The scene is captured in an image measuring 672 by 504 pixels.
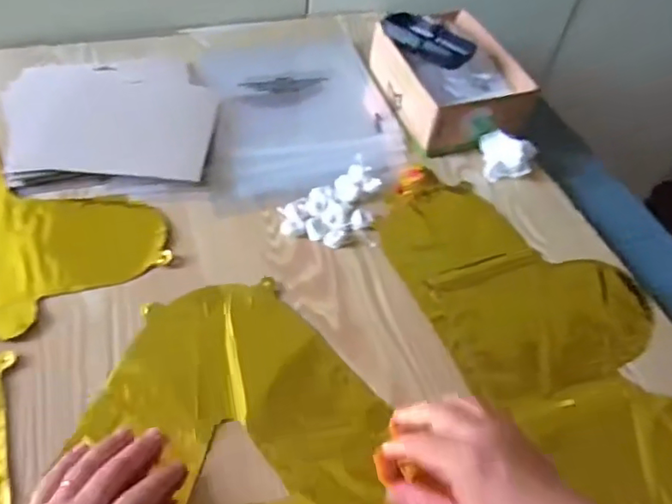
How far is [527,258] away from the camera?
58.1cm

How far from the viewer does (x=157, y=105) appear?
0.646 meters

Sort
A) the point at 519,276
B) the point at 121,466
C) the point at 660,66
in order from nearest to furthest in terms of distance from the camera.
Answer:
1. the point at 121,466
2. the point at 519,276
3. the point at 660,66

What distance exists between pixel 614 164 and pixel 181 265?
1.029 m

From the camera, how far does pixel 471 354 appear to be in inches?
19.67

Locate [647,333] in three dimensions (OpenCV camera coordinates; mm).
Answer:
(276, 73, 528)

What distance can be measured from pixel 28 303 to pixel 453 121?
476mm

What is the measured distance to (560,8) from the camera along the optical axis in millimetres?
1058

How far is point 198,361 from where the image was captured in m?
0.467

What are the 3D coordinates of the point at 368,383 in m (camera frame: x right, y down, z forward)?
(0.026, 0.107, 0.467)

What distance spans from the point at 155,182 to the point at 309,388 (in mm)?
278

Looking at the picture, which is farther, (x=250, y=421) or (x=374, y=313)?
(x=374, y=313)

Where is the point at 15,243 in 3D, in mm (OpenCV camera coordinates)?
(-306, -9, 526)

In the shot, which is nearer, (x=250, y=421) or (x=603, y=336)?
(x=250, y=421)

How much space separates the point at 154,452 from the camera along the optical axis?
40.3cm

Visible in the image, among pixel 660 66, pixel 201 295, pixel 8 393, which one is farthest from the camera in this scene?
pixel 660 66

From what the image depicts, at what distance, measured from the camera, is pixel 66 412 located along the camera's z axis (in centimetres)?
42.9

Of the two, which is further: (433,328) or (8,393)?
(433,328)

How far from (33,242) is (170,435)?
0.246 metres

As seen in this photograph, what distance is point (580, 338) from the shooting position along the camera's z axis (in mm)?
529

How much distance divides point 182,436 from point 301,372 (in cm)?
10.7

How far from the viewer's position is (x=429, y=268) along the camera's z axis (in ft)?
1.914

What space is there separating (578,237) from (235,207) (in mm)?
352
